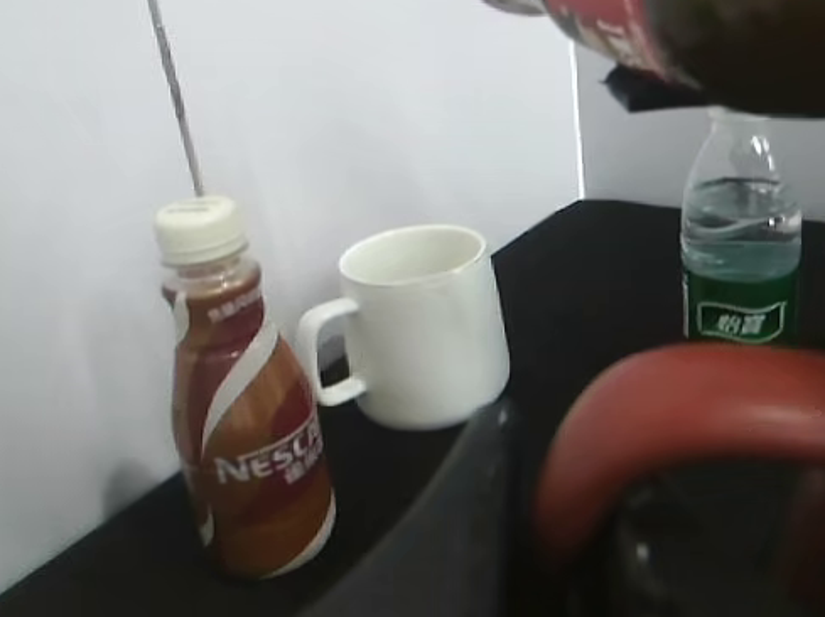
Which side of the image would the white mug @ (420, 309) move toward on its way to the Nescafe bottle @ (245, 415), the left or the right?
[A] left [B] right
A
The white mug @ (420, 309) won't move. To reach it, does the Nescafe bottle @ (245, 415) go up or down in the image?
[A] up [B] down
A
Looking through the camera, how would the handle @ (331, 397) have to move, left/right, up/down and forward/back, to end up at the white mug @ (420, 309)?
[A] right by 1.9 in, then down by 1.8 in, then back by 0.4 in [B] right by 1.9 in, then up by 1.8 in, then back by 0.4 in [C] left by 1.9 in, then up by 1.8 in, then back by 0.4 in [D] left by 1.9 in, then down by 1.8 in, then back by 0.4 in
B
